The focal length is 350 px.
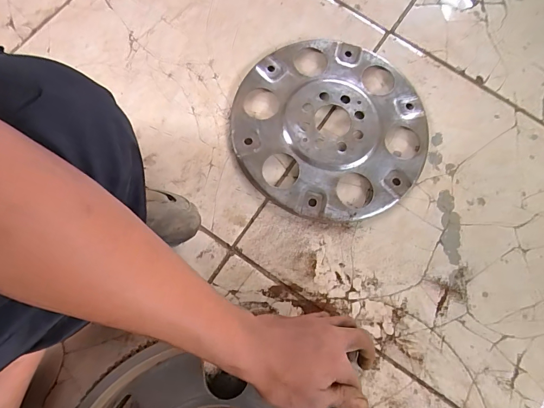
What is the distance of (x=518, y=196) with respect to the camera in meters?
0.458

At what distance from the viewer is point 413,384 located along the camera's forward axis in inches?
15.68

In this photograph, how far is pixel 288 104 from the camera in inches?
18.63

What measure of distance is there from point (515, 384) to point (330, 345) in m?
0.248

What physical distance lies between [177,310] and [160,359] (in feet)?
0.495

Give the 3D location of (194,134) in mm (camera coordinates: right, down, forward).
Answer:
(-104, -94, 468)

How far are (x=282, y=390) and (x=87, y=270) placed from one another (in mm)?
197

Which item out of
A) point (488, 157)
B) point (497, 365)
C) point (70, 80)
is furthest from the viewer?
point (488, 157)

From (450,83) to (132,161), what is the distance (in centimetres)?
45.4

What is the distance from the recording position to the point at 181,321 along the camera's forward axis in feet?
0.806

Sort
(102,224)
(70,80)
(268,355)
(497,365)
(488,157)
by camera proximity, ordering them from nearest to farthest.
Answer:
(102,224)
(70,80)
(268,355)
(497,365)
(488,157)

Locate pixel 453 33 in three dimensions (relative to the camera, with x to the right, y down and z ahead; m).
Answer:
(0.267, -0.251, 0.512)

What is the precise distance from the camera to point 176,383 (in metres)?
0.365

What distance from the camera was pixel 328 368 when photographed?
1.040ft

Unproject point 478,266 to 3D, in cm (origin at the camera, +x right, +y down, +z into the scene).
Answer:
(25.8, 7.8, 43.4)

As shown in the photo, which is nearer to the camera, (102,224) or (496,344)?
(102,224)

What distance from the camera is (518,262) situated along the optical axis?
1.433ft

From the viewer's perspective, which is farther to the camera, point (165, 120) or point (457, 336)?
point (165, 120)

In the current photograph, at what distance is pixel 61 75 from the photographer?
0.815 ft

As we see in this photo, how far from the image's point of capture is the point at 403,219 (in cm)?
44.5

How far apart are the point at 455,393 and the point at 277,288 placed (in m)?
0.234

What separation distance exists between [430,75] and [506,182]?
181mm

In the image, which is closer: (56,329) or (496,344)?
(56,329)
